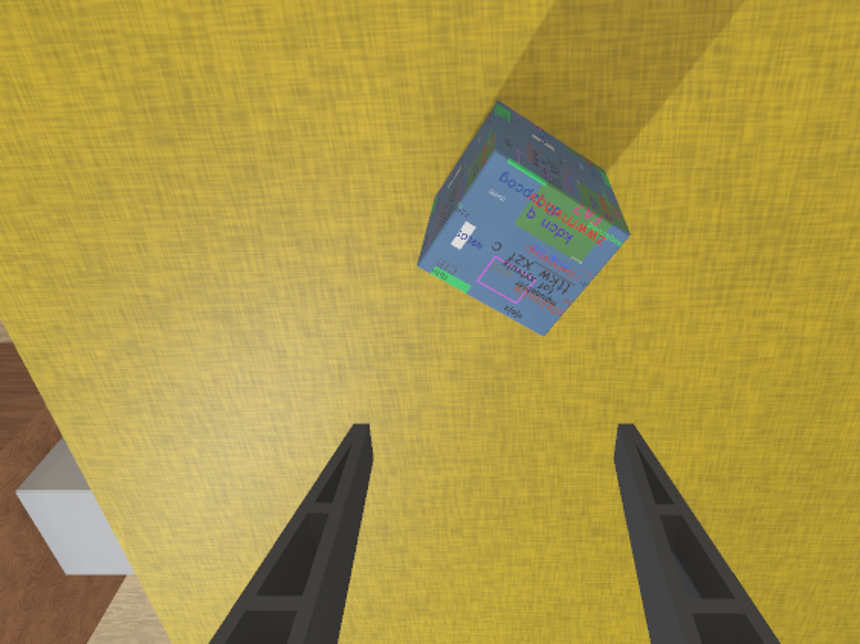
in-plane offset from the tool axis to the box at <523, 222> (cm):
1.3 right, 1.1 up
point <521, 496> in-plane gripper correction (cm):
2.4 right, 24.7 down
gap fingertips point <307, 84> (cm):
22.4
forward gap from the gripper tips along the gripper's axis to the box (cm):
11.5
